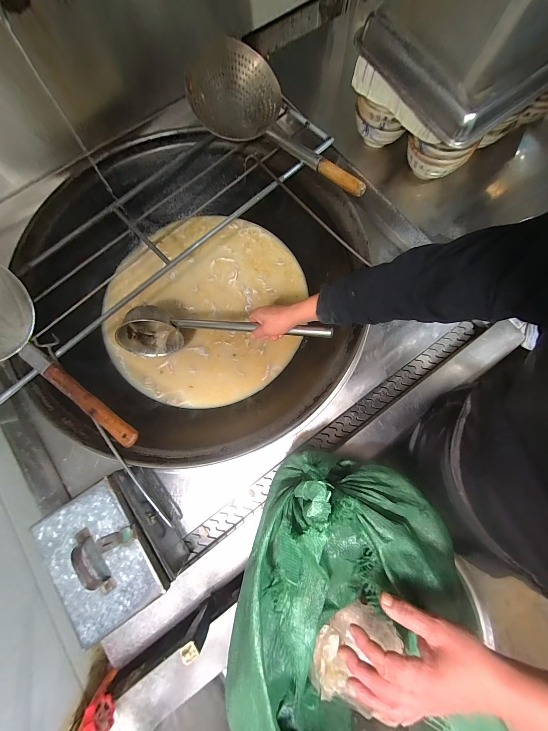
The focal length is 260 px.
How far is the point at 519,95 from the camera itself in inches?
20.44

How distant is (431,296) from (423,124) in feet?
1.76

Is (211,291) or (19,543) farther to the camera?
(211,291)

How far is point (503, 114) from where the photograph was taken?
54.1cm

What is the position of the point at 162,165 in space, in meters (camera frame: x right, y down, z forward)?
(-0.366, -0.656, 0.842)

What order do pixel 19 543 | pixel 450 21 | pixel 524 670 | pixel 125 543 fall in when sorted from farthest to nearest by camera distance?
1. pixel 450 21
2. pixel 19 543
3. pixel 125 543
4. pixel 524 670

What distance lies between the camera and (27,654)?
1.536 ft

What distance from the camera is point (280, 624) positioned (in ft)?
1.31

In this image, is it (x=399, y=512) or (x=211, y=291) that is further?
(x=211, y=291)

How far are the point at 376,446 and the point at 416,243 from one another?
56.9 centimetres

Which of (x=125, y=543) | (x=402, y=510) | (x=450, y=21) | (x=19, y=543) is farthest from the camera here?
(x=450, y=21)

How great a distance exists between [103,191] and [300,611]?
3.685ft

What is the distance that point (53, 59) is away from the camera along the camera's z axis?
0.66 meters

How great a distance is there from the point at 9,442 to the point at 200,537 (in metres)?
0.53

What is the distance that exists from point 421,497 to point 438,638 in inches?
7.81

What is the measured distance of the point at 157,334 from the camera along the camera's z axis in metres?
0.81

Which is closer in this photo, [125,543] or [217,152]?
[125,543]

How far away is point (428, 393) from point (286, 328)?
379mm

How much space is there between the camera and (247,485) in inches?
25.16

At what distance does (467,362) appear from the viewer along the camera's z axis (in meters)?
0.64

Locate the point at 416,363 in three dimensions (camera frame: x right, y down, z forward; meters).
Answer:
(0.381, -0.006, 0.687)

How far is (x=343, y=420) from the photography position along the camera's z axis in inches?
26.15

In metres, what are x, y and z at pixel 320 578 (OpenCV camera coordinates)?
(0.074, 0.343, 0.413)
